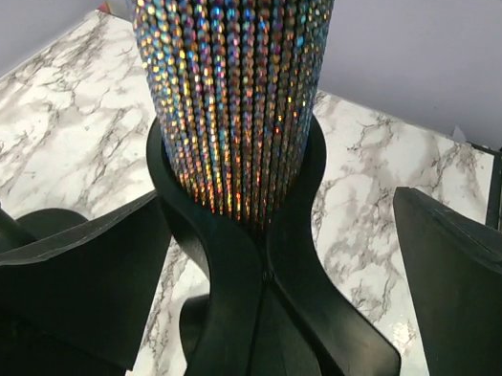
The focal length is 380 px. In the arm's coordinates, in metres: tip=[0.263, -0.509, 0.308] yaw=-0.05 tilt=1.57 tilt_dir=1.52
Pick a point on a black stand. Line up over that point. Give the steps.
Black stand: at (274, 318)
Spot straight below the gripper: (270, 354)
Offset right in the picture ≈ -0.004 m
Offset up in the picture ≈ -0.055 m (measured parallel to the ground, though from here the point appears above the landing spot)
Picture right, in the arm's axes = (cos(yaw), sin(yaw)) = (cos(-0.05), sin(-0.05)) = (0.999, -0.050)
Picture up, in the arm's axes = (-sin(yaw), cos(yaw)) = (0.050, 0.999)
Move = offset right · picture right + offset up · picture up = -0.004 · (0.999, -0.050) + (-0.055) · (0.050, 0.999) = (-0.007, -0.055) m
New position = tip + move = (0.263, -0.509) + (-0.007, -0.055) = (0.256, -0.564) m
Length of the move = √((-0.007)² + (-0.055)²) = 0.055 m
Lined up before moving (within 0.02 m)? 0.055 ≥ 0.02, so no
